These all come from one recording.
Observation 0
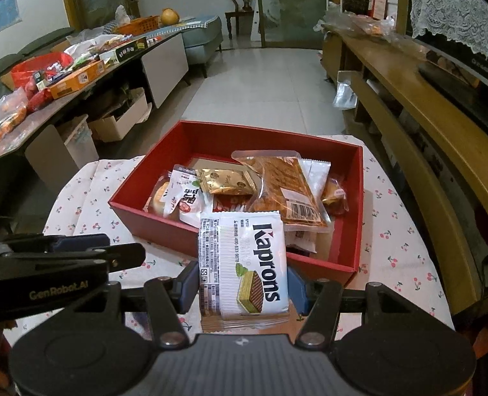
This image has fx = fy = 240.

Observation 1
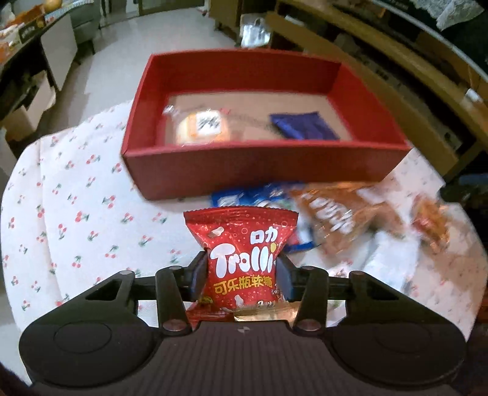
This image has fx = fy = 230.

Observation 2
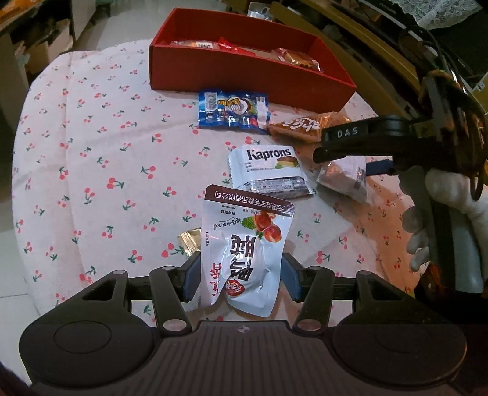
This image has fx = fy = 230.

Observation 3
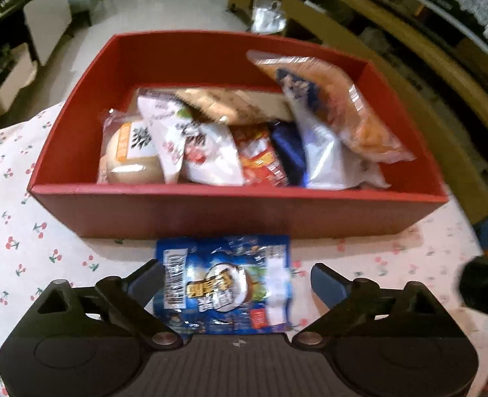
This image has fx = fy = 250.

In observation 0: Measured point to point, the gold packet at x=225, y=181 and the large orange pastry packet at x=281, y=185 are 8.8 cm apart.
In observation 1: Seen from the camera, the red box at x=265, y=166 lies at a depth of 19.2 cm.
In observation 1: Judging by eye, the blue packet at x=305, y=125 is 26.0 cm from the camera.
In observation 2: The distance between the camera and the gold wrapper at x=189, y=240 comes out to 18.4 cm.
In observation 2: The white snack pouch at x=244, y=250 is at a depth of 15.2 cm.
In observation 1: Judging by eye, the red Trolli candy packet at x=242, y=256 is 13.5 cm from the camera.
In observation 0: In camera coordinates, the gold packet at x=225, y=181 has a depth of 29.9 cm.
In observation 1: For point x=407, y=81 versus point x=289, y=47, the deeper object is point x=289, y=47.
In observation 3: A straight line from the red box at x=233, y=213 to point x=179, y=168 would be 3.8 cm long.
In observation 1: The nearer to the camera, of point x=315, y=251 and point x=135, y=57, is point x=315, y=251.
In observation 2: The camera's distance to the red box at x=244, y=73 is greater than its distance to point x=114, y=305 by 18.9 cm.
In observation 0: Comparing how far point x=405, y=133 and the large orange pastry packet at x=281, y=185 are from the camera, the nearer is the large orange pastry packet at x=281, y=185.
